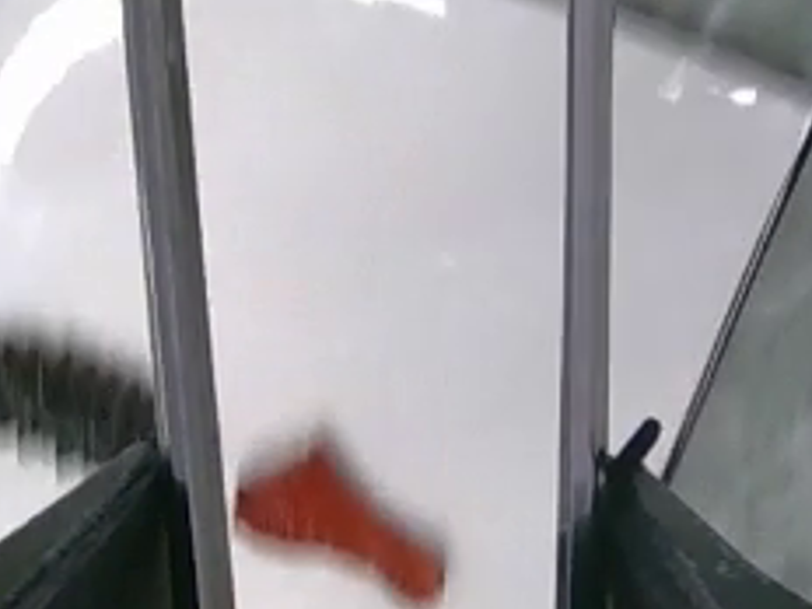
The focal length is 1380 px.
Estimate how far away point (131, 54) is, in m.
0.35
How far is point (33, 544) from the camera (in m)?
0.11
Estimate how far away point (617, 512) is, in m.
0.13
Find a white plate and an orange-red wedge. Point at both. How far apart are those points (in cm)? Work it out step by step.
White plate: pixel (383, 134), depth ≈ 36.5 cm
Orange-red wedge: pixel (337, 523), depth ≈ 37.9 cm
Difference in the image plane ≈ 10.6 cm
Depth difference = 37.9 - 36.5 = 1.4 cm
Straight-line distance = √(difference in the image plane² + depth difference²) = √(10.6² + 1.4²) = 10.7 cm
